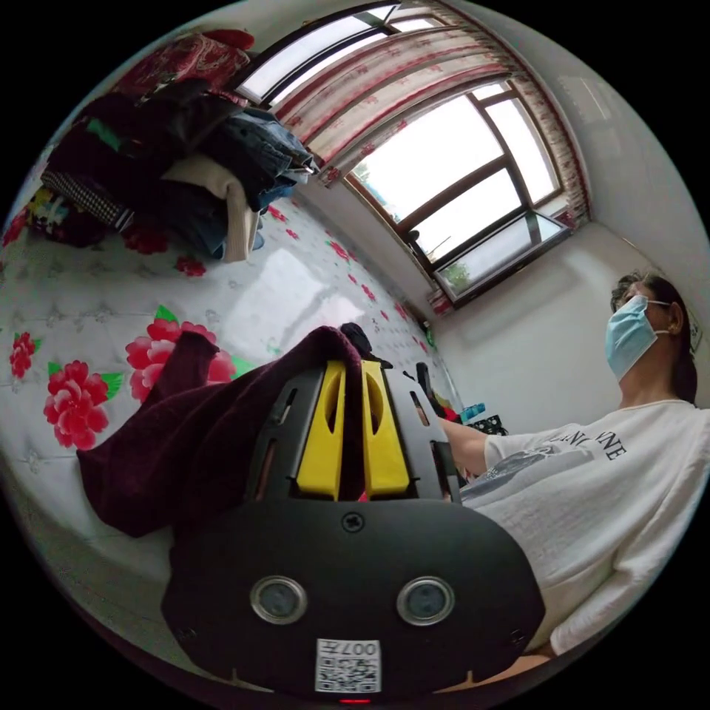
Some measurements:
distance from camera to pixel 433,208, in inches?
about 73.6 inches
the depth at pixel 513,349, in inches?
about 67.2 inches
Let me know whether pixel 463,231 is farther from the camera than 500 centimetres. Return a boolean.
false
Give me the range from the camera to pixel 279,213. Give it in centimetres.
about 108.0 centimetres
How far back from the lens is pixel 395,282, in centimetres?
about 217.9 centimetres
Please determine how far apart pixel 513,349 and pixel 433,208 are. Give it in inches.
about 68.0 inches
